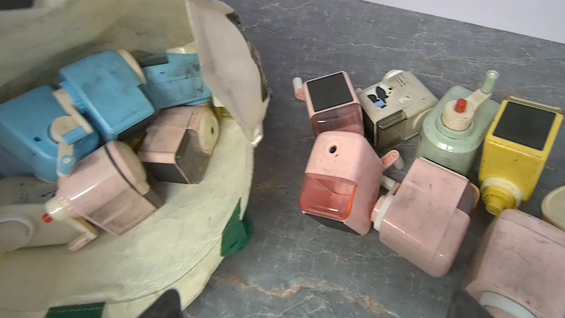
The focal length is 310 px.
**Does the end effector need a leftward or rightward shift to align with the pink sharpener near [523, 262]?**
right

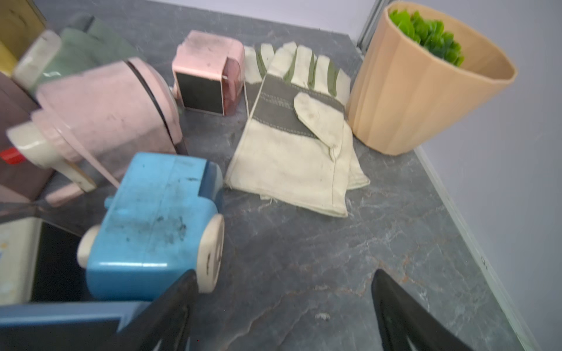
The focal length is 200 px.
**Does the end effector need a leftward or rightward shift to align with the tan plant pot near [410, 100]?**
right

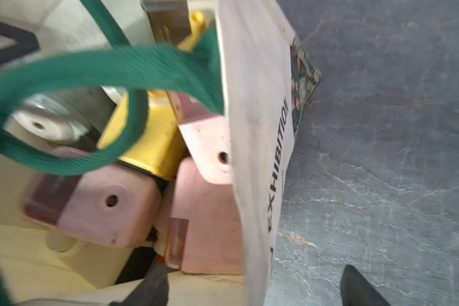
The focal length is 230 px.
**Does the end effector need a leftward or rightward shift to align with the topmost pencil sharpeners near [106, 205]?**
left

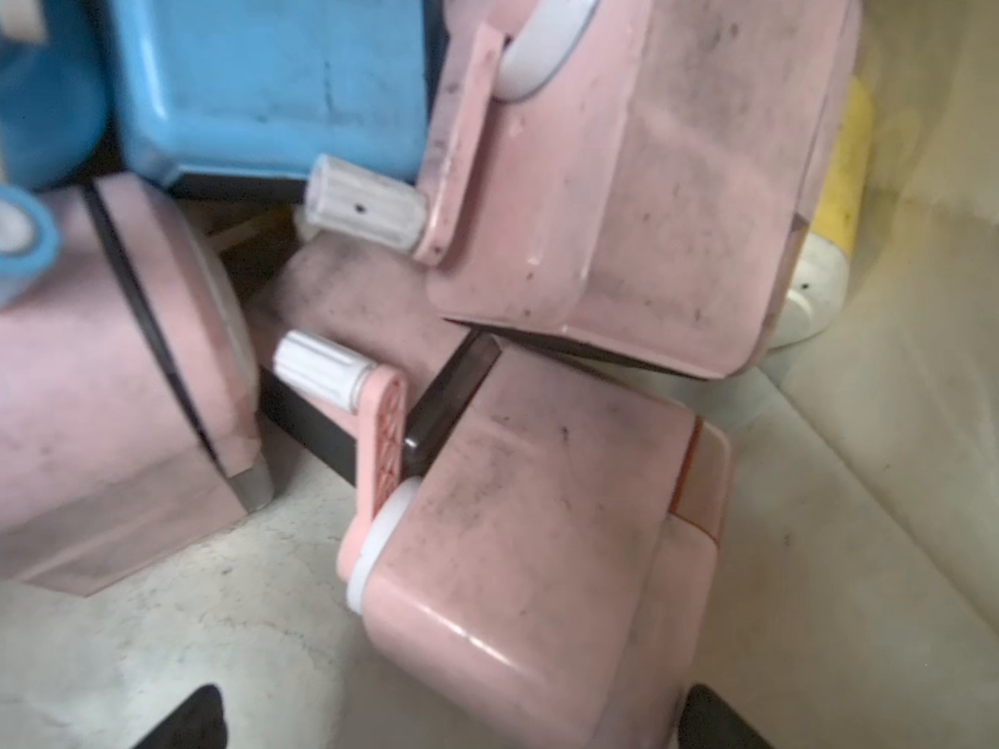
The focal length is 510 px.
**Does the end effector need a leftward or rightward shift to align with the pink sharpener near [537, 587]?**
right

